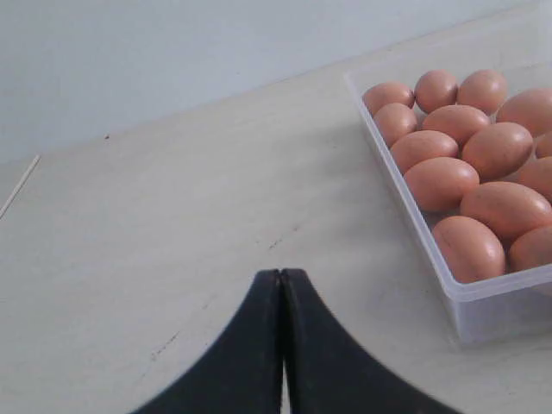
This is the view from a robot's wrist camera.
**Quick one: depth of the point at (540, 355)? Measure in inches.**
The camera is 9.7 inches from the point at (540, 355).

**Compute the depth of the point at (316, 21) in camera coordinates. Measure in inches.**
The depth is 24.2 inches.

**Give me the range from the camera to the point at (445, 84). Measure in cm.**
Roughly 41.6 centimeters.

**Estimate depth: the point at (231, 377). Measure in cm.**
It's roughly 6.8 centimeters from the lens.

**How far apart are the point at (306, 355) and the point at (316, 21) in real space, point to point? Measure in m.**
About 0.607 meters, straight-line.

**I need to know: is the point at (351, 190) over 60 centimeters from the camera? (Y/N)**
N

